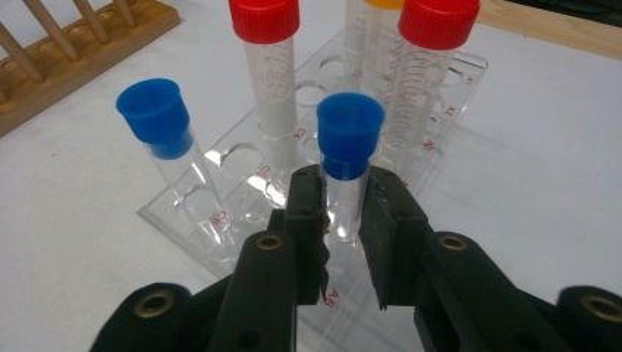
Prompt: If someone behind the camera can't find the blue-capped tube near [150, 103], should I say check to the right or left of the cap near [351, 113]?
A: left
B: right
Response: A

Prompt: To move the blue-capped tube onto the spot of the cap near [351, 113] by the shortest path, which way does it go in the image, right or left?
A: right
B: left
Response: A

